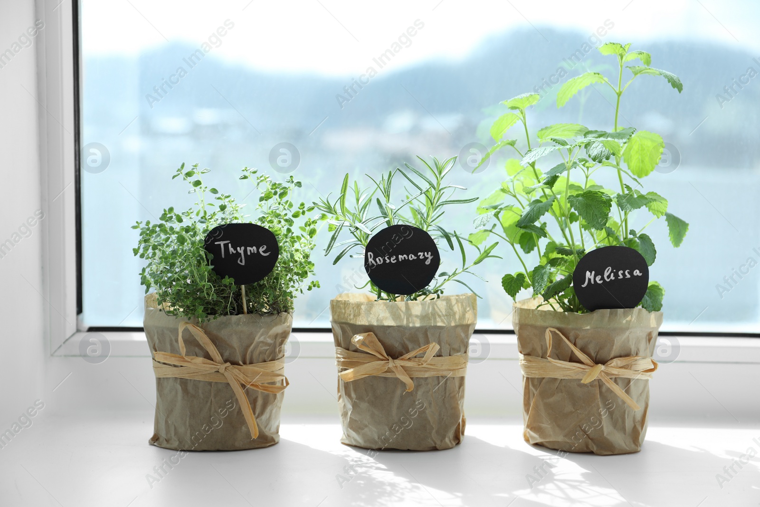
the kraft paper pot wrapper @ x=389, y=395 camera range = 0.661 metres
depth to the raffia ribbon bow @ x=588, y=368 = 0.655 metres
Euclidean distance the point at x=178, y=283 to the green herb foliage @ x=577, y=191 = 0.350 metres
